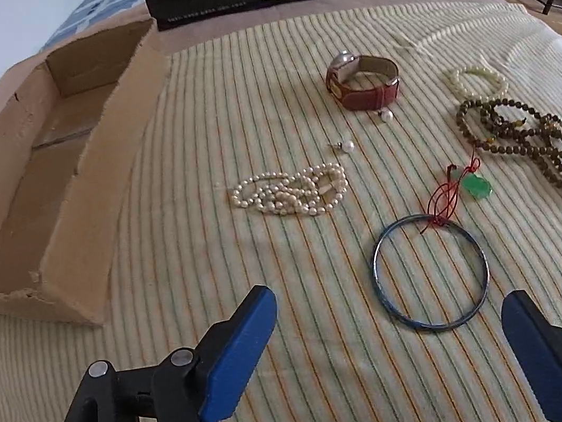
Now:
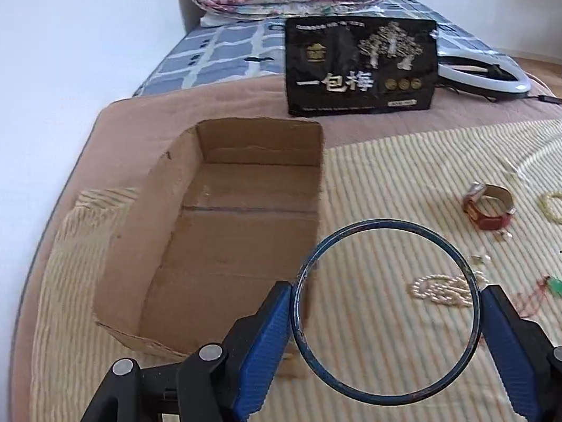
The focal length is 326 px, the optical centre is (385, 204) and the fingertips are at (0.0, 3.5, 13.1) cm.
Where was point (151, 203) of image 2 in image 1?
out of view
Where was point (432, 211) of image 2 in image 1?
[285, 97]
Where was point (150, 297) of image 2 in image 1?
out of view
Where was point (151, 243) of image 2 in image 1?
out of view
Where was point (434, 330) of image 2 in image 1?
[256, 252]
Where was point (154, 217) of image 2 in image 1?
[1, 164]
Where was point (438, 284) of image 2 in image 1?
[268, 186]
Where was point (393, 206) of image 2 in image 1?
[234, 98]
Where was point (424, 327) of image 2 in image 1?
[241, 249]
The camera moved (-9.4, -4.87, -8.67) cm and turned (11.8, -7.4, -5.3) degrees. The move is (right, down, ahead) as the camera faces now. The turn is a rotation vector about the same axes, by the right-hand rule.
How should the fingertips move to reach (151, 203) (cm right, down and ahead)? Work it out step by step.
Same point in image 1: out of view, so can't triangulate
Depth by eye ≈ 25.3 cm
Right of the camera ≈ -22.5 cm
Down from the camera ≈ -0.2 cm
Offset = (right, down, depth) - fingertips = (-22.5, -0.2, 25.3) - (0.0, 3.5, 13.1) = (-22.5, -3.7, 12.2) cm
Between the fingers? no
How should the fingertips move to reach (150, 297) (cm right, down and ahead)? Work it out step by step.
Same point in image 1: out of view, so can't triangulate
Depth by eye ≈ 22.9 cm
Right of the camera ≈ -21.4 cm
Down from the camera ≈ 8.4 cm
Offset = (right, down, depth) - fingertips = (-21.4, 8.4, 22.9) - (0.0, 3.5, 13.1) = (-21.4, 4.9, 9.8) cm
Between the fingers? no
